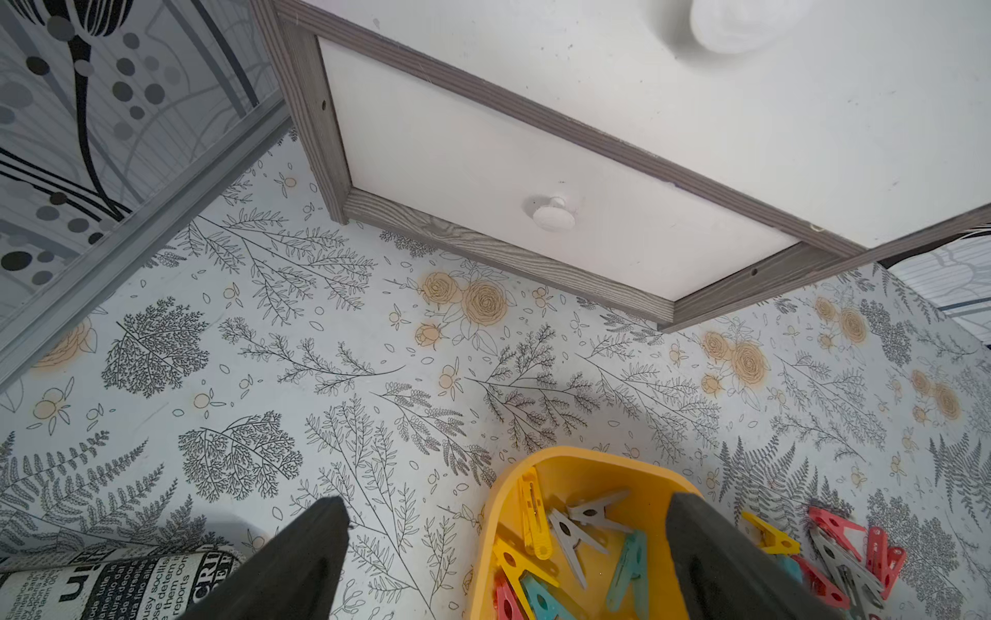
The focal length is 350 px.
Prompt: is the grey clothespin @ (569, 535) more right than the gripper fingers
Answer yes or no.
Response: Yes.

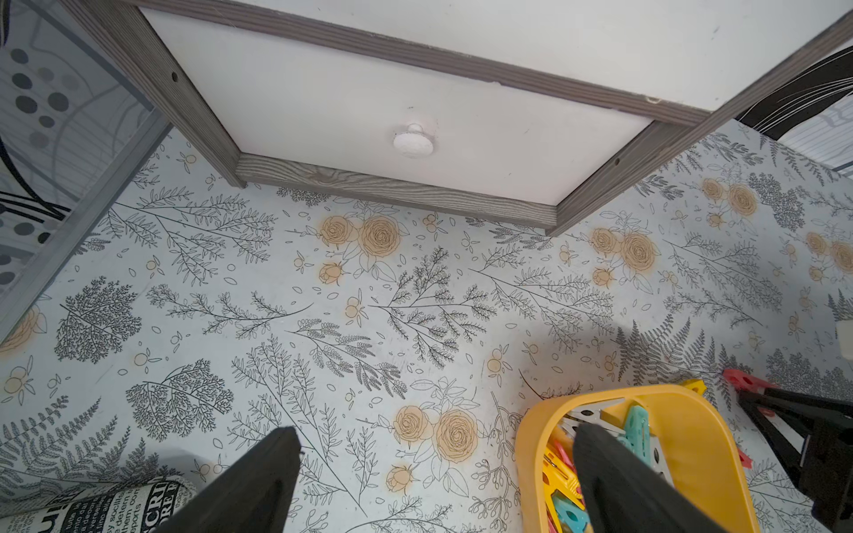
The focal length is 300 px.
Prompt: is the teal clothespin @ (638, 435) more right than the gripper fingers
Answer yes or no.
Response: Yes.

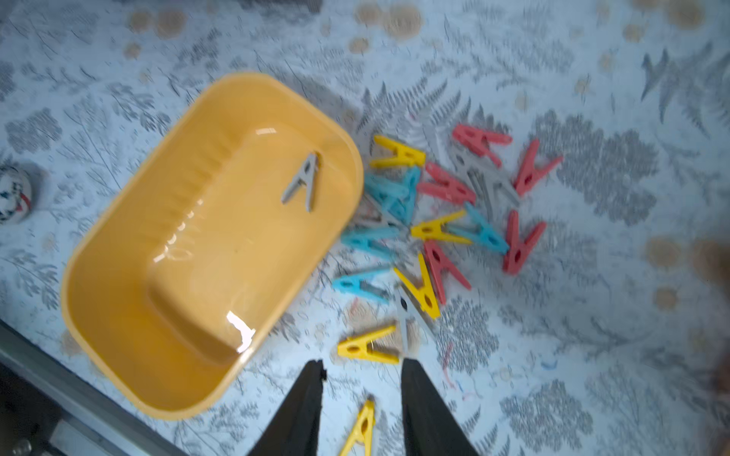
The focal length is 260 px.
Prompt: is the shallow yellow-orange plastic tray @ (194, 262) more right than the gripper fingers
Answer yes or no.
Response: No.

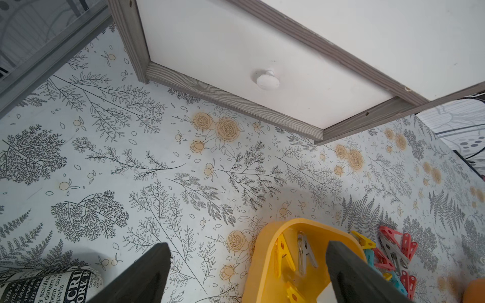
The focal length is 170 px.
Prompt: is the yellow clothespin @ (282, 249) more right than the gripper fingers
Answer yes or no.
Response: Yes.

